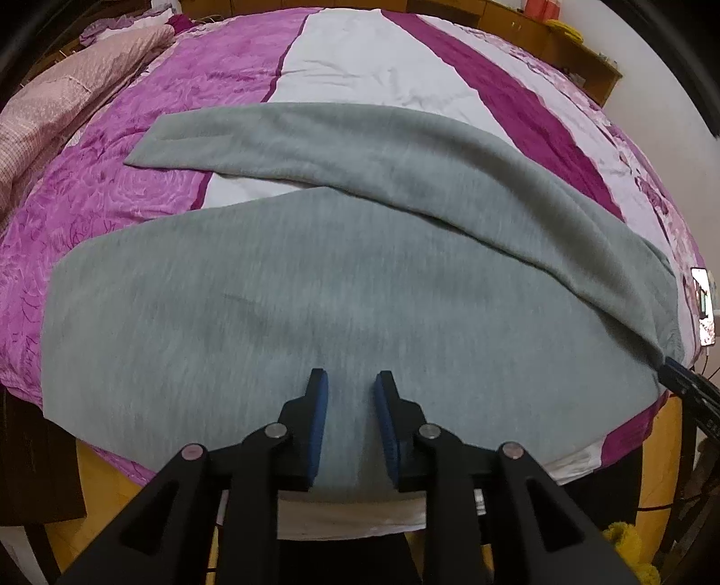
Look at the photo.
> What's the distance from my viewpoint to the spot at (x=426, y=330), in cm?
13.9 cm.
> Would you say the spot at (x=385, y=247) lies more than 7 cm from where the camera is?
Yes.
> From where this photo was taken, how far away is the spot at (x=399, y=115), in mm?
177 mm.
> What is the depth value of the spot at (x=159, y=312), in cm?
13.0 cm.
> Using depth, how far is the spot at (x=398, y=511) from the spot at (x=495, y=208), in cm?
19.8 cm.
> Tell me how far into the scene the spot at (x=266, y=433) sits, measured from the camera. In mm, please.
75 mm.
